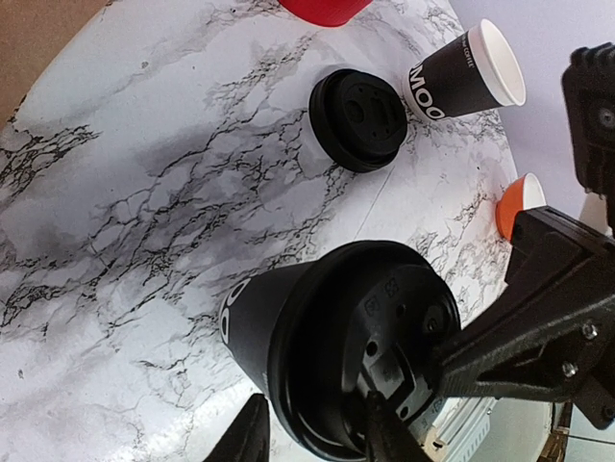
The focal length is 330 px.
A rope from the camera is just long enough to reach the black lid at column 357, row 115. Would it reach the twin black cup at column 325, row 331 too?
yes
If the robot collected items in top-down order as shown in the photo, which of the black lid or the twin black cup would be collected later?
the twin black cup
